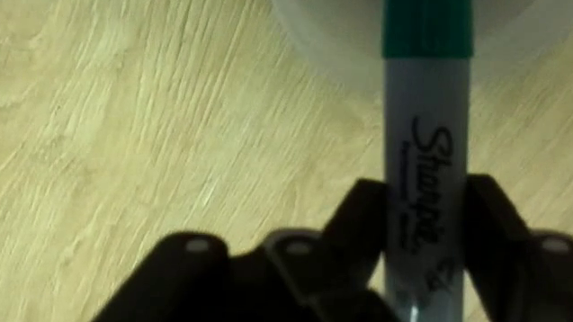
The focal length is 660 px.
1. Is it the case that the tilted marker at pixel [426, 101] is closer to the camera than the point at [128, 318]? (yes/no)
No
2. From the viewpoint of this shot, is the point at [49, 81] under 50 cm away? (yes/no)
Yes
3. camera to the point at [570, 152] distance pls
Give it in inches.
14.1 in
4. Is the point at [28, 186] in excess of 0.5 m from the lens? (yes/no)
No
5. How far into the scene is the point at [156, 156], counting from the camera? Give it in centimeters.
29.0 cm
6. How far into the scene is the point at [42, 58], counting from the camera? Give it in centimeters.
25.0 cm
